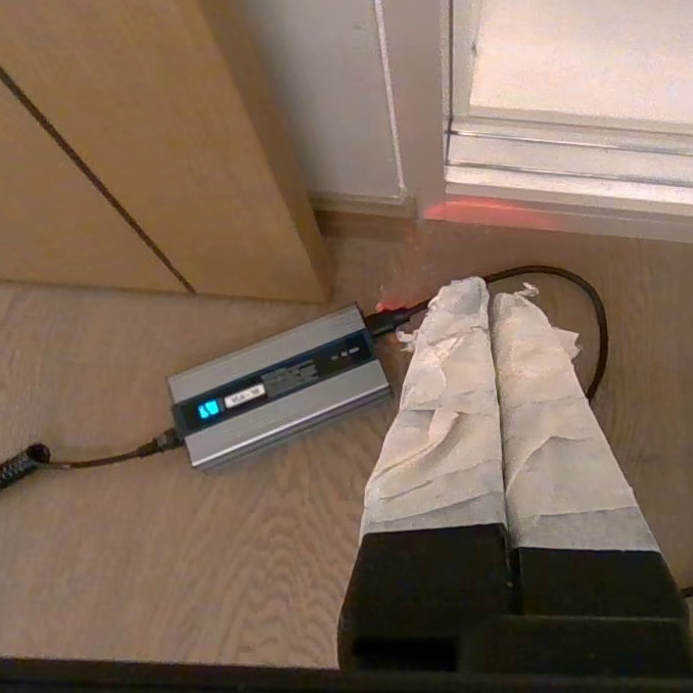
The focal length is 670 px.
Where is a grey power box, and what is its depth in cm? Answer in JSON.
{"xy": [251, 398], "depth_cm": 70.2}
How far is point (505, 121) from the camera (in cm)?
79.0
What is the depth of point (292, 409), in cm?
69.8
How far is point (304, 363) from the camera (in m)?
0.713
